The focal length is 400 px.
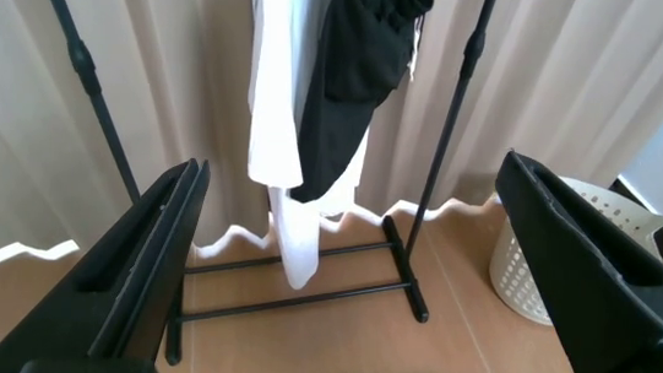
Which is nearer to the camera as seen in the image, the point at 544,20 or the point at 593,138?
the point at 544,20

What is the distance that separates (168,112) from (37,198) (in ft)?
1.692

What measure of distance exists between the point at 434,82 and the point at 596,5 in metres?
0.420

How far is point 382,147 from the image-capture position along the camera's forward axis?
1238 millimetres

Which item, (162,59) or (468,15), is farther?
(468,15)

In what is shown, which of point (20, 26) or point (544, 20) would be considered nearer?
point (20, 26)

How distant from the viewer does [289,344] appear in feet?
3.835

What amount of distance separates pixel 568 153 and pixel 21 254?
1.933m

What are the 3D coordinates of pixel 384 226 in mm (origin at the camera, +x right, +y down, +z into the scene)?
(193, 145, 1466)

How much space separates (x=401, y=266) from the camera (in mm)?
1339

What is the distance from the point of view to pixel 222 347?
1148mm

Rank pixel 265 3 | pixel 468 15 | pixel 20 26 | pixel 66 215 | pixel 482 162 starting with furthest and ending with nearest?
pixel 482 162, pixel 66 215, pixel 468 15, pixel 20 26, pixel 265 3

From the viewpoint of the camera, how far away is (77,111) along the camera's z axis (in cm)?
91.6

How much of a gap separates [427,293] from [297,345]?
44.9 cm

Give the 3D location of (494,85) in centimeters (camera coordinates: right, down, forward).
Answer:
(47.2, -29.4, 116.3)

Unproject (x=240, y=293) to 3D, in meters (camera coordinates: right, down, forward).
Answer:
(-0.291, 0.344, 1.275)

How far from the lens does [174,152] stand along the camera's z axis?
3.427 feet

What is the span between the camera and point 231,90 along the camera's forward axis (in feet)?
3.238

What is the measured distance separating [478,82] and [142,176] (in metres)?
0.969

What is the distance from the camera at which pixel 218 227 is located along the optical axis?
4.393 feet

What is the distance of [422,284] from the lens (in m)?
1.328

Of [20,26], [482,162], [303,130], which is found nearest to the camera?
[303,130]

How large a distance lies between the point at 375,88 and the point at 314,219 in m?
0.354
